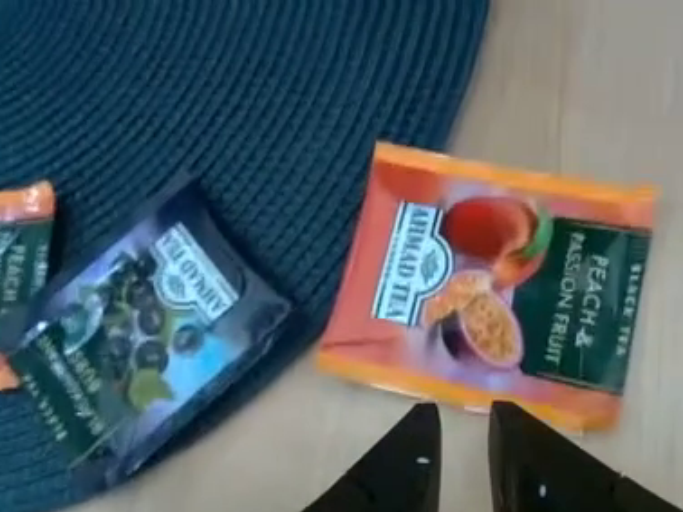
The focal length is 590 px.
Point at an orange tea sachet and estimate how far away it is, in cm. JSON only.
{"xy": [488, 304], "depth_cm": 15.0}
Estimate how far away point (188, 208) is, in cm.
17.5
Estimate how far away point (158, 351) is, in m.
0.163
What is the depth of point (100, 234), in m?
0.185
